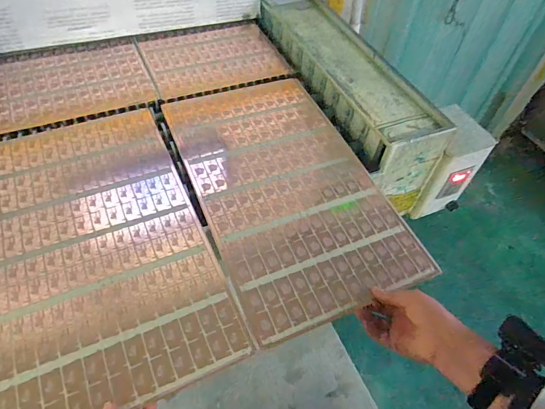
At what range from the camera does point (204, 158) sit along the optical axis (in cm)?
68.7

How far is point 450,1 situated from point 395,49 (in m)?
0.25

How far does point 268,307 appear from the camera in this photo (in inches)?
20.91

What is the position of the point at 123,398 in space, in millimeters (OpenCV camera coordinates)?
(-172, 223, 438)

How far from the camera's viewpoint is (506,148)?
2368 mm

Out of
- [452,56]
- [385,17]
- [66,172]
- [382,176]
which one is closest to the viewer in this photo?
[66,172]

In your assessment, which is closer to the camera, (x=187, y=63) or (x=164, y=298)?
(x=164, y=298)

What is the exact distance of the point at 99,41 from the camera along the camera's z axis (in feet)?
2.91

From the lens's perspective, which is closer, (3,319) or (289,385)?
(3,319)

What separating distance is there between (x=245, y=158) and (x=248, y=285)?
9.72 inches

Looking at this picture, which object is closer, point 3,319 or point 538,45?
point 3,319

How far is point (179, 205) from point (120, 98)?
1.038ft

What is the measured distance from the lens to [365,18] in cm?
119.1

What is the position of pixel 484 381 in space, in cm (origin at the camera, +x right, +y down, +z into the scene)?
(23.6, 19.7, 42.5)

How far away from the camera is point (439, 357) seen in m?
0.46

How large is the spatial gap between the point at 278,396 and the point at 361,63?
2.571 ft

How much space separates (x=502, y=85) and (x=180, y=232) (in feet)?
6.19

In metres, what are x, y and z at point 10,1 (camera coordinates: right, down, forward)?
(-0.526, -0.407, 0.764)

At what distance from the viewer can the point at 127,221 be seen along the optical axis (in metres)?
0.59

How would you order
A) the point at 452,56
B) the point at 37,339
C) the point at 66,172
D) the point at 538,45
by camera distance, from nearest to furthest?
1. the point at 37,339
2. the point at 66,172
3. the point at 452,56
4. the point at 538,45

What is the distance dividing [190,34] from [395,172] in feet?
2.02

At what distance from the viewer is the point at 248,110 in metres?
0.78

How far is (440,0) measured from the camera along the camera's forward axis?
1271 millimetres
